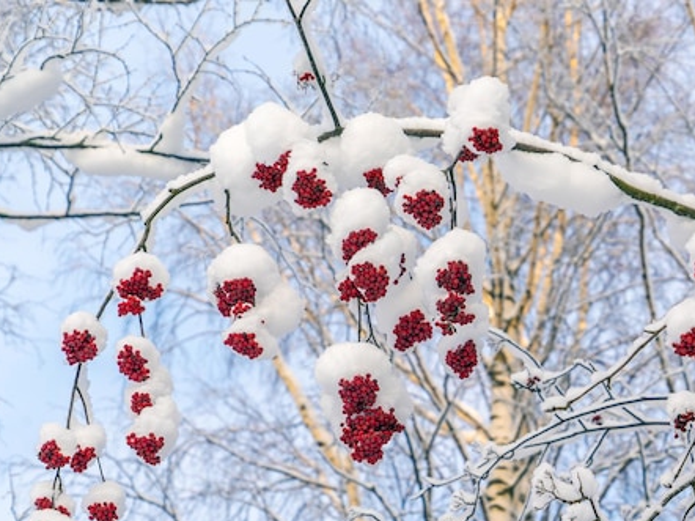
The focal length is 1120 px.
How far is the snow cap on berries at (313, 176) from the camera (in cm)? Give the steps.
Edge pixels: (307, 139), (307, 213)
Physical span ≈ 14.0 cm
Span in pixels = 213 − 139 = 74 px
Depth = focal length × physical span ÷ span in pixels = 1120 × 14.0 ÷ 74 = 211.9 cm
